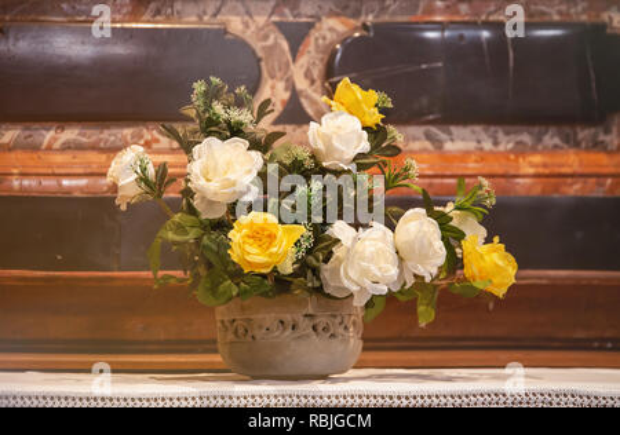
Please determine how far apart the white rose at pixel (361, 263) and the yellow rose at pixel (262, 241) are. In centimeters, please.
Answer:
11.1 cm
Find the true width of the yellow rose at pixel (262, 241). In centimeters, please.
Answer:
8.6 cm
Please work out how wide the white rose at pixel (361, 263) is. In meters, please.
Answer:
0.089 m
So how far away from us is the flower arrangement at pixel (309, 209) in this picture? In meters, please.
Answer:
1.268 m
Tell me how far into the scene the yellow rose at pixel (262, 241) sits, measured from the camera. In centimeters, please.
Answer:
120.6 cm
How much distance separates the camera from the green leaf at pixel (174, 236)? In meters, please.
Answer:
1.266 m
